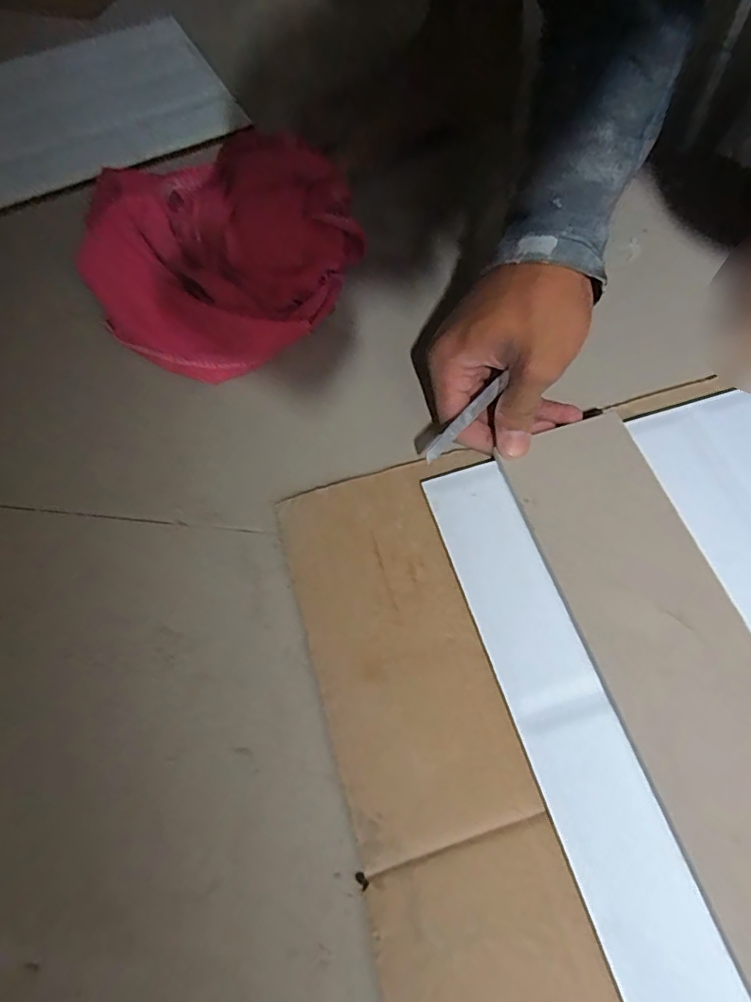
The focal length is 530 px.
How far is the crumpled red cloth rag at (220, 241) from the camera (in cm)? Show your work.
Opposite edges: (78, 256), (363, 256)
Physical size: about 21.1 cm
Size in pixels = 363 - 78 = 285 px
Depth = focal length * physical size / size in pixels = 530 * 21.1 / 285 = 39.2 cm
